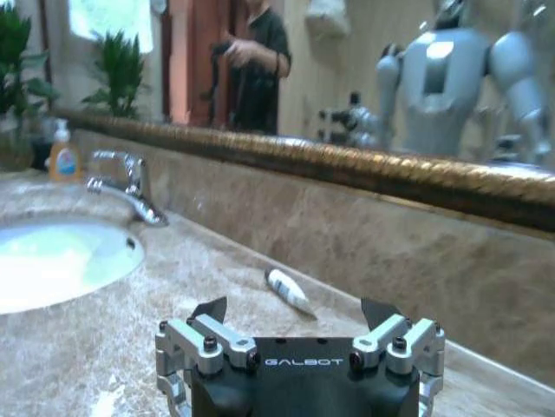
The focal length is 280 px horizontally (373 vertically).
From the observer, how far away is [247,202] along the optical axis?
58.6cm

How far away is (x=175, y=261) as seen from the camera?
0.528m

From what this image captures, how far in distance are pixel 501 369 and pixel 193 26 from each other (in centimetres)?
281.2

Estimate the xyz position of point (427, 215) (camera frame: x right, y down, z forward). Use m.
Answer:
(0.198, 0.001, 0.379)

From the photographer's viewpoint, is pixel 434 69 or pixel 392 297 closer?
pixel 392 297

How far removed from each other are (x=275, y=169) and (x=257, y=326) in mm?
234

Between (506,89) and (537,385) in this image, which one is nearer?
(537,385)

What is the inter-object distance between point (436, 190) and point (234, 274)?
33.0cm

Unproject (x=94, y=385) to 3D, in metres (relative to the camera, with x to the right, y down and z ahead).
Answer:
(-0.185, 0.127, 0.279)

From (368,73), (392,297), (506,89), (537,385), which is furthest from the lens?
(368,73)

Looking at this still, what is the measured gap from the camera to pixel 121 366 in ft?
0.989

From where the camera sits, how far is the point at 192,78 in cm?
257.9

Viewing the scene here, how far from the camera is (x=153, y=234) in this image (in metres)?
0.636

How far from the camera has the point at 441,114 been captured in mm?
1057

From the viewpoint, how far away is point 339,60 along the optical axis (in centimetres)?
285.9

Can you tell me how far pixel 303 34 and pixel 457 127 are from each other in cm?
173.5

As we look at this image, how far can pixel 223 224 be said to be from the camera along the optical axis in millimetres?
638

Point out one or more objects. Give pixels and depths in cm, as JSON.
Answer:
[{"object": "tube", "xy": [286, 287], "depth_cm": 43.1}]
